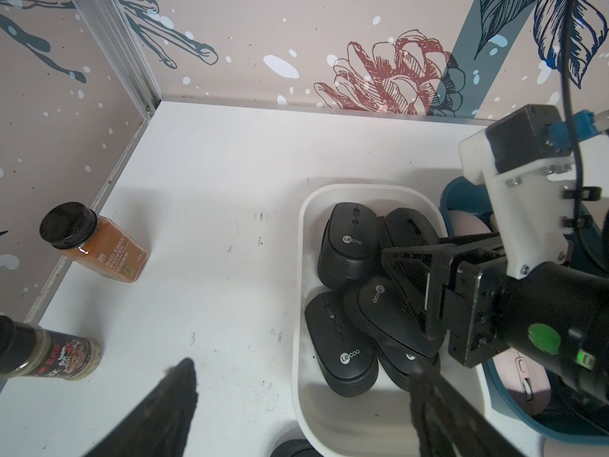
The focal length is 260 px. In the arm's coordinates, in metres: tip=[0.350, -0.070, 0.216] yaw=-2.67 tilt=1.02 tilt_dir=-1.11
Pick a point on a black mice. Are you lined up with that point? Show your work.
Black mice: at (349, 246)
Where the gripper would land, going straight down: (297, 381)
Gap right in the picture ≈ 0.055 m
Gap up in the picture ≈ 0.116 m
Picture right, in the arm's axes = (cos(yaw), sin(yaw)) = (cos(-2.67), sin(-2.67)) = (-0.891, -0.454)
Picture up, in the arm's axes = (-sin(yaw), cos(yaw)) = (0.454, -0.891)
Move = gap right * picture right + gap up * picture up = 0.055 * (-0.891, -0.454) + 0.116 * (0.454, -0.891) = (0.004, -0.128) m
Target = tip + move = (0.350, -0.070) + (0.004, -0.128) = (0.354, -0.198) m
Length of the move = sqrt(0.004^2 + (-0.128)^2) = 0.128 m
Lined up (within 0.02 m)? 0.128 >= 0.02, so no
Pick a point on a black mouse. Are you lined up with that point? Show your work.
Black mouse: at (344, 348)
Where the gripper would land, going straight down: (297, 381)
Gap right in the picture ≈ 0.047 m
Gap up in the picture ≈ 0.028 m
Picture right, in the arm's axes = (cos(yaw), sin(yaw)) = (cos(-2.67), sin(-2.67)) = (-0.891, -0.454)
Picture up, in the arm's axes = (-sin(yaw), cos(yaw)) = (0.454, -0.891)
Move = gap right * picture right + gap up * picture up = 0.047 * (-0.891, -0.454) + 0.028 * (0.454, -0.891) = (-0.029, -0.046) m
Target = tip + move = (0.350, -0.070) + (-0.029, -0.046) = (0.321, -0.116) m
Length of the move = sqrt((-0.029)^2 + (-0.046)^2) = 0.054 m
Lined up (within 0.02 m)? 0.054 >= 0.02, so no
